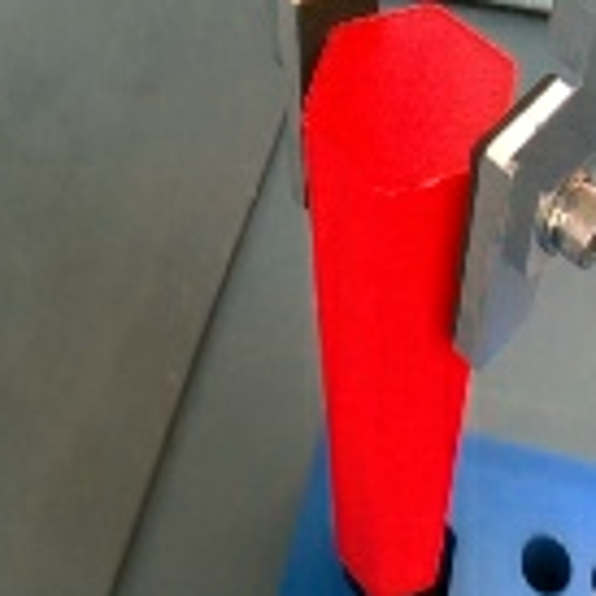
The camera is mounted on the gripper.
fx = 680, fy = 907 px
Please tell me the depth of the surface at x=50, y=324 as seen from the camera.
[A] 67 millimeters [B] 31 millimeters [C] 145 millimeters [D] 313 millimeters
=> [D]
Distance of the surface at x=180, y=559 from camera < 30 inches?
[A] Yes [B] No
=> [A]
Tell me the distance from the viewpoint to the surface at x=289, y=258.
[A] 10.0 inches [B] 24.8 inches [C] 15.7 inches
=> [C]
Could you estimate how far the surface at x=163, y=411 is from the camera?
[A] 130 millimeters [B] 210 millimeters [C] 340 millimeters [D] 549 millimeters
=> [C]
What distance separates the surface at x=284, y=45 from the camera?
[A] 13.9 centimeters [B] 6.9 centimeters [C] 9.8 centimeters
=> [A]
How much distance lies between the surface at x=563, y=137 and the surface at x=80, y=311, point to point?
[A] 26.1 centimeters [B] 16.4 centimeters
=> [A]
